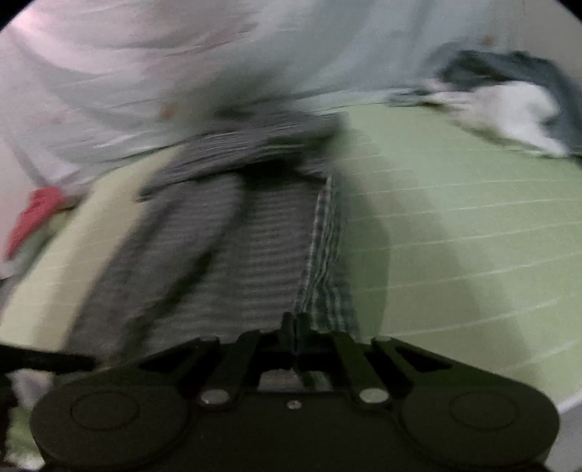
- Work out whether the surface at x=287, y=409 or the surface at x=318, y=46 is the more distant one.
- the surface at x=318, y=46
- Work out whether the surface at x=360, y=223 or the surface at x=400, y=98 is the more distant one.
- the surface at x=400, y=98
- Work out whether the surface at x=306, y=90 or the surface at x=367, y=45 is the more distant one.
- the surface at x=306, y=90
- what is distance of the surface at x=374, y=260 to the camera
A rough figure will do. Say it as you would aloud.
- two hundred thirty-two millimetres
